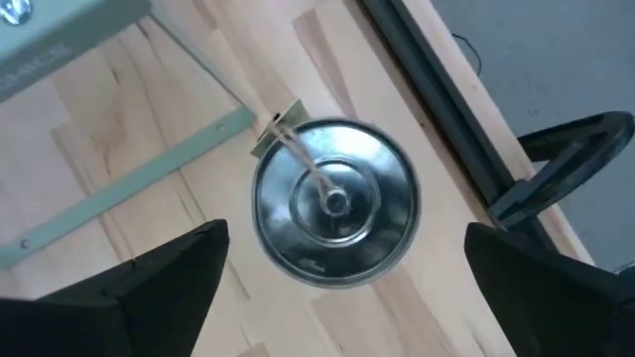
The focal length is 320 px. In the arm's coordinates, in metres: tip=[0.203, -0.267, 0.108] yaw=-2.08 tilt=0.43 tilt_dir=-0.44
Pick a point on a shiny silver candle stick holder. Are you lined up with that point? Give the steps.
Shiny silver candle stick holder: pixel (335, 201)
Going straight down, the gripper lands at: (345, 228)
Offset right in the picture ≈ -0.004 m
Offset up in the picture ≈ 0.011 m
Picture right, in the arm's axes = (cos(yaw), sin(yaw)) = (cos(-2.08), sin(-2.08)) = (-0.487, -0.873)
Picture up, in the arm's axes = (-sin(yaw), cos(yaw)) = (0.873, -0.487)
Move = offset right × picture right + offset up × picture up = -0.004 × (-0.487, -0.873) + 0.011 × (0.873, -0.487) = (0.012, -0.002) m
New position = tip + move = (0.203, -0.267) + (0.012, -0.002) = (0.215, -0.269) m
Distance to move = √(0.012² + (-0.002)²) = 0.012 m
Lined up (within 0.02 m)? 0.012 < 0.02, so yes
